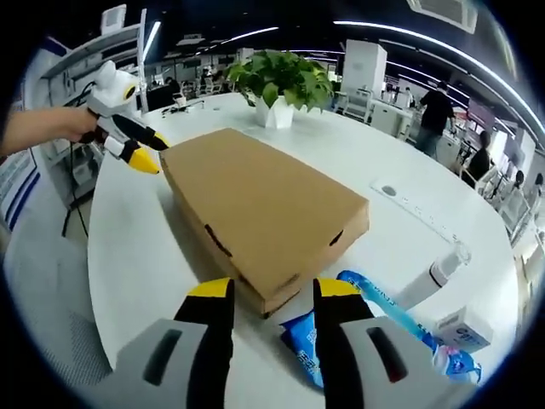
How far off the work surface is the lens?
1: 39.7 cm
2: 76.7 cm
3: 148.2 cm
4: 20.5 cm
4
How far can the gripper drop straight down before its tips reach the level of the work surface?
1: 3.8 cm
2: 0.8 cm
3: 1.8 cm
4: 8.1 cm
4
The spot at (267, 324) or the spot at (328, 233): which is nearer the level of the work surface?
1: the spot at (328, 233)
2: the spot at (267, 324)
2
